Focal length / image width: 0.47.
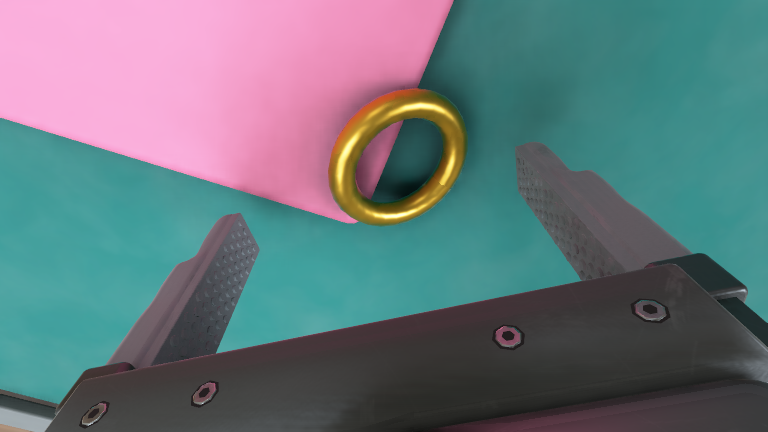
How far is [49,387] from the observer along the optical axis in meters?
0.246

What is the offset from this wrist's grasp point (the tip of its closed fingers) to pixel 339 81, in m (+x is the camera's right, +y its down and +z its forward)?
(-0.014, -0.043, -0.015)

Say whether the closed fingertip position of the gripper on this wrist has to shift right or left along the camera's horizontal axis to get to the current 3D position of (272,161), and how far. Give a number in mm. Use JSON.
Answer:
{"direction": "left", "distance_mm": 43}

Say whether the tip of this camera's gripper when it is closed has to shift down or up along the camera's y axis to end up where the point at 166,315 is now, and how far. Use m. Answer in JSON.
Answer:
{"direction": "down", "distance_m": 0.034}

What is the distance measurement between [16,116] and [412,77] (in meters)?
0.149

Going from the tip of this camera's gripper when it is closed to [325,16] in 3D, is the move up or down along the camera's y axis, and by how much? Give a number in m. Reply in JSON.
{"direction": "up", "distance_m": 0.061}

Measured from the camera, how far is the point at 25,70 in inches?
5.22

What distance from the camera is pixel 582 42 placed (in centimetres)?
14.6

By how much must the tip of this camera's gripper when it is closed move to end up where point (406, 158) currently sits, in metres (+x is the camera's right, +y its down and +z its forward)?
(0.012, -0.020, 0.016)

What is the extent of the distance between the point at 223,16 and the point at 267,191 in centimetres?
6.6

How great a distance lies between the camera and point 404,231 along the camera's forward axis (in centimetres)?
18.9

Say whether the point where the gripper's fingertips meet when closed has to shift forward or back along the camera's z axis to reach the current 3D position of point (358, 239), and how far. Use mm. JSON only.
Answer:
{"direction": "forward", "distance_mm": 38}

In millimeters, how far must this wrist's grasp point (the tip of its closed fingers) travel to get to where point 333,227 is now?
43

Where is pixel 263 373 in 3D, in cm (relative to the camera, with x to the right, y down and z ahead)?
(-2.0, 2.7, 6.3)

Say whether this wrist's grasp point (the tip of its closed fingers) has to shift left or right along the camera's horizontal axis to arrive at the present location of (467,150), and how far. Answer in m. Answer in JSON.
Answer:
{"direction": "right", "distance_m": 0.038}

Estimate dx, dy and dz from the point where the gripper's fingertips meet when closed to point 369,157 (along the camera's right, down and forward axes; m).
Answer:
(-0.004, -0.018, 0.000)

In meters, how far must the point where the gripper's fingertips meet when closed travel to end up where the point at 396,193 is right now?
0.027

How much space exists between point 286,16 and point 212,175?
0.229ft

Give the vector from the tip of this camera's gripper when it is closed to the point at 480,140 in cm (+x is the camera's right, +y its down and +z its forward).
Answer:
(4.5, -2.7, 1.3)

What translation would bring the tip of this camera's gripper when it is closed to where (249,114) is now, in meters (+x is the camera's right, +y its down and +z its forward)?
(-0.049, -0.033, -0.010)
